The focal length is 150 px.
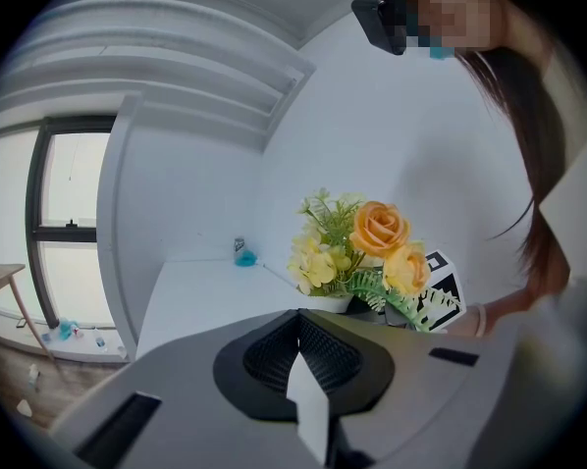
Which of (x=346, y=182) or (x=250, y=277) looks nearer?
(x=346, y=182)

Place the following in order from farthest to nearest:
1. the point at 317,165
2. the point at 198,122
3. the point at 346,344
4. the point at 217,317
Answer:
the point at 198,122, the point at 317,165, the point at 217,317, the point at 346,344

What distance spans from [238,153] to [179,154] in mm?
370

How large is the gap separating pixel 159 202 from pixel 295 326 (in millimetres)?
955

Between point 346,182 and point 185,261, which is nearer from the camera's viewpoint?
point 346,182

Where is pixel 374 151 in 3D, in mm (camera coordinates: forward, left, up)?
(397, -255, 261)

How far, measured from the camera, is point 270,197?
2.888 ft

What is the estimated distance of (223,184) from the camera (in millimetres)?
868

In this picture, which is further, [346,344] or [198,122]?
[198,122]

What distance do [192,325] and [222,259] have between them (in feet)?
2.118

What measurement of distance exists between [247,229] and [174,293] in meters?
0.640

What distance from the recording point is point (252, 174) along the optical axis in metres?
0.975

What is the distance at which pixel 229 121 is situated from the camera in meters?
0.798

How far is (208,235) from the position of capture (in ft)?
2.834

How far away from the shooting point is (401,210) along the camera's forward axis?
347 mm

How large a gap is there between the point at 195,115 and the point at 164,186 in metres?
0.483

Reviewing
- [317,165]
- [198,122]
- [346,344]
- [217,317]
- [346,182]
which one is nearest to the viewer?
[346,344]

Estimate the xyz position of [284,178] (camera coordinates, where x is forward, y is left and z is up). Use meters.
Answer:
(0.773, 0.050, 0.307)

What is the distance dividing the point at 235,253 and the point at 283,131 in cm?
83.4

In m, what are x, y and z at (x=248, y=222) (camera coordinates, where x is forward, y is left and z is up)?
(1.015, 0.314, 0.086)

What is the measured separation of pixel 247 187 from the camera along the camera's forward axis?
969 millimetres

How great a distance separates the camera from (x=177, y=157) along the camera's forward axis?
66.2cm

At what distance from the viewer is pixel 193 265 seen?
76.1cm
